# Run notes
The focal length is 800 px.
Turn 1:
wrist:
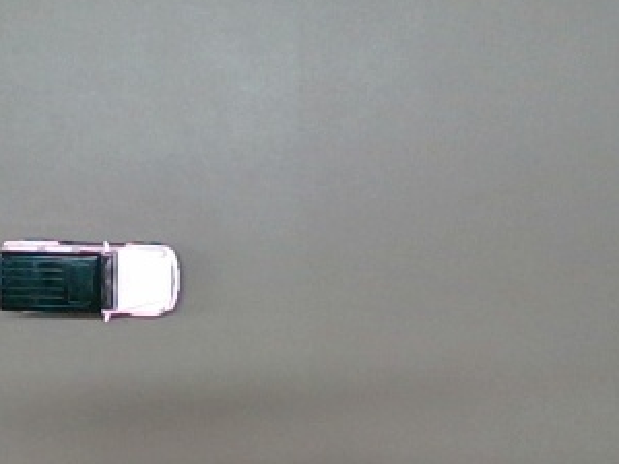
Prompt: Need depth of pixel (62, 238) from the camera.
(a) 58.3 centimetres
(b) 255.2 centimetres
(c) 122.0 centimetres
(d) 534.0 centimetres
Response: a

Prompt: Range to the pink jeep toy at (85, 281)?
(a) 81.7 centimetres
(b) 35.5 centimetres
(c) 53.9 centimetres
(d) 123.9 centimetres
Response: c

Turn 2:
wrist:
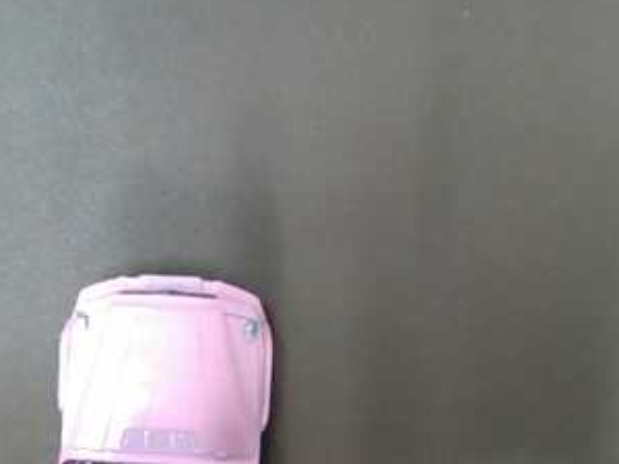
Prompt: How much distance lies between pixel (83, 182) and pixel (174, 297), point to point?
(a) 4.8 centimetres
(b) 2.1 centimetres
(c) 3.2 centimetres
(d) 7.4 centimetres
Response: a

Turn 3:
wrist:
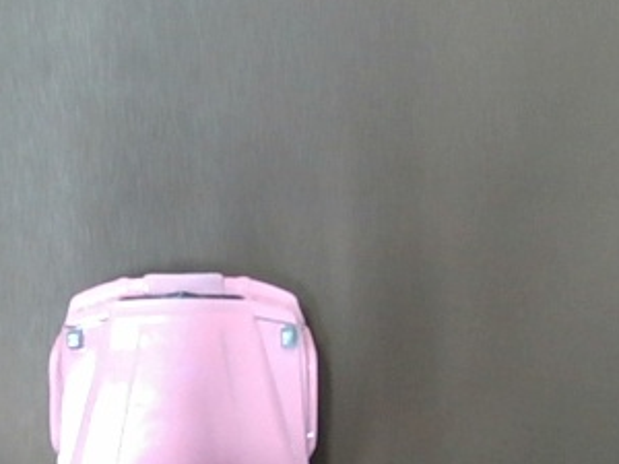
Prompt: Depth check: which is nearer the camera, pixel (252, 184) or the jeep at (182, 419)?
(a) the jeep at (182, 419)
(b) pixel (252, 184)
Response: a

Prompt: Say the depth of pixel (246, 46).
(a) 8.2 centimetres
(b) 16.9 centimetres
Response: b

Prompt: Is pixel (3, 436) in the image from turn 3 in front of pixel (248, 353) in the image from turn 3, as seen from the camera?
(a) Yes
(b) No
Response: b

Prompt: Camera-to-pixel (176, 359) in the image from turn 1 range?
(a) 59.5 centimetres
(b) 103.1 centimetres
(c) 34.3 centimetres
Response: a

